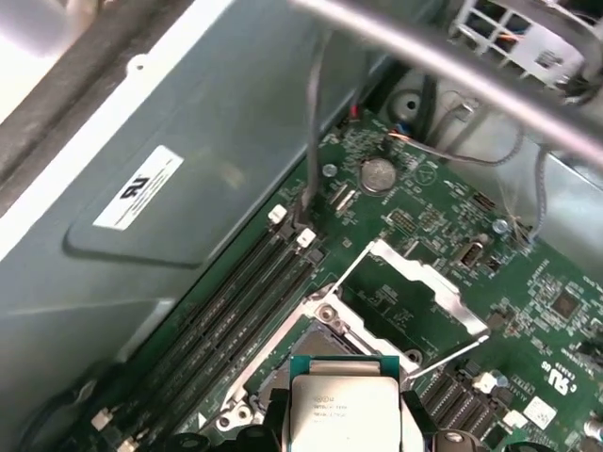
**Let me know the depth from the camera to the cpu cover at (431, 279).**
0.152 metres

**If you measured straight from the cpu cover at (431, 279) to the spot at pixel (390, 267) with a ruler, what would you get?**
0.057 metres

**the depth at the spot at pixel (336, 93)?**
0.199 metres

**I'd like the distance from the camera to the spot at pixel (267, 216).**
0.216 metres

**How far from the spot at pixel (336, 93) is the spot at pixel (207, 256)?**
0.113 metres

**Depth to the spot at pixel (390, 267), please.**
0.208 metres

